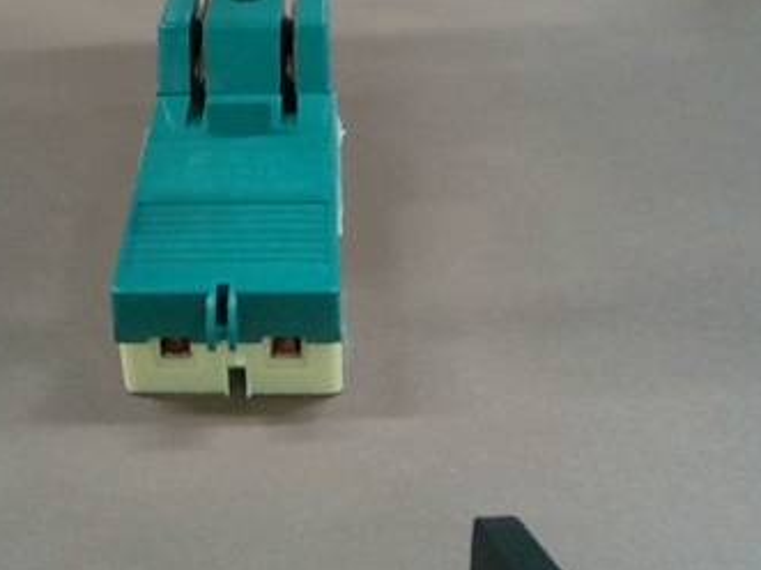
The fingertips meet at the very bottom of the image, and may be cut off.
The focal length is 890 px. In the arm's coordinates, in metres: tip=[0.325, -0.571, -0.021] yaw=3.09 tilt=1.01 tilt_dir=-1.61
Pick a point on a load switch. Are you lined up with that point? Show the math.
Load switch: pixel (233, 214)
Spot straight below the gripper: (218, 558)
Error right in the picture ≈ 0.004 m
Error up in the picture ≈ 0.051 m
Picture right, in the arm's axes = (cos(yaw), sin(yaw)) = (cos(3.09), sin(3.09)) = (-0.999, 0.052)
Picture up, in the arm's axes = (-sin(yaw), cos(yaw)) = (-0.052, -0.999)
Move = error right × picture right + error up × picture up = 0.004 × (-0.999, 0.052) + 0.051 × (-0.052, -0.999) = (-0.007, -0.051) m
Goal = tip + move = (0.325, -0.571) + (-0.007, -0.051) = (0.318, -0.622) m
Distance to move = √((-0.007)² + (-0.051)²) = 0.051 m
Lined up (within 0.02 m)? 0.051 ≥ 0.02, so no
